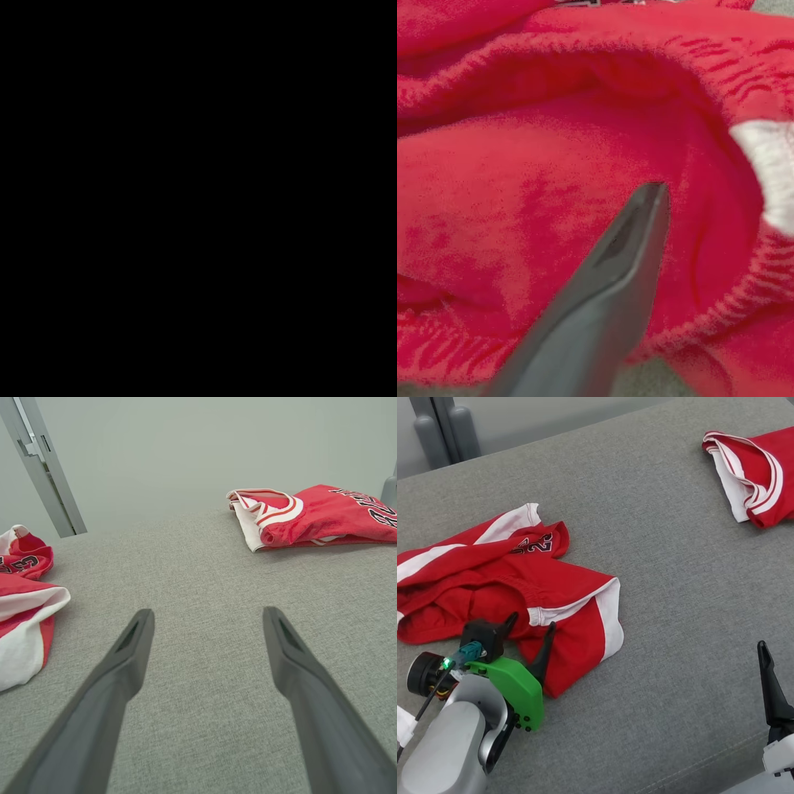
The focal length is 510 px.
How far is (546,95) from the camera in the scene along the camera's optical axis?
0.138 meters

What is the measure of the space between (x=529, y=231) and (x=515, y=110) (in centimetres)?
3.4

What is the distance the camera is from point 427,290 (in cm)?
13.3

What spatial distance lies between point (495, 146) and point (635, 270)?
0.057 metres

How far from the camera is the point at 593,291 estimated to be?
0.083 meters

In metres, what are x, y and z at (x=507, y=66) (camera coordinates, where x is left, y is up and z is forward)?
(0.020, 0.032, 0.131)

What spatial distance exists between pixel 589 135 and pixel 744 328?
5.9 cm

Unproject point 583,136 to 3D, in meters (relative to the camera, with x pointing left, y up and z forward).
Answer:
(0.002, 0.015, 0.129)

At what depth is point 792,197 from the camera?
97mm

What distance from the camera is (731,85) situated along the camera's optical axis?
101 millimetres

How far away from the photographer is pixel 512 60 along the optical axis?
12.9cm

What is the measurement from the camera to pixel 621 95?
0.133 m

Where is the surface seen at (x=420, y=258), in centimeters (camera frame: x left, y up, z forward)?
(3.6, -1.3, 12.8)

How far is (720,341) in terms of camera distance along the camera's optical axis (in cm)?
11.1

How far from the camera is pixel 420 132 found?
146 millimetres

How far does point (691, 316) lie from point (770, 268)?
22 millimetres

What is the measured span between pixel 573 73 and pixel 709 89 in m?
0.041
